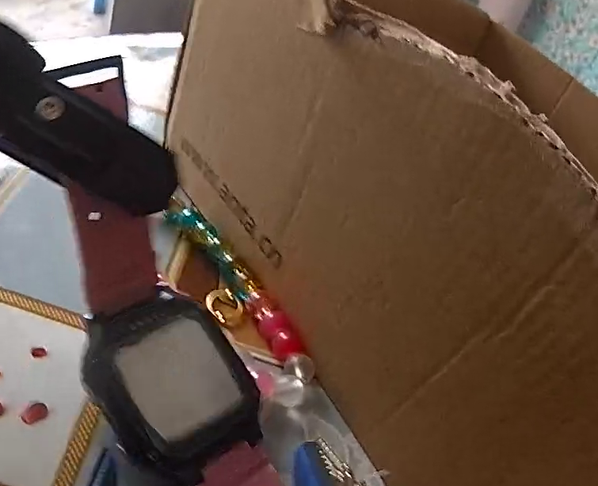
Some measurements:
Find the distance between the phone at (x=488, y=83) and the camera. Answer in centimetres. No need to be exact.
I don't see the phone anywhere in the frame.

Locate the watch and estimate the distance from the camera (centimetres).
(x=173, y=393), 12 centimeters

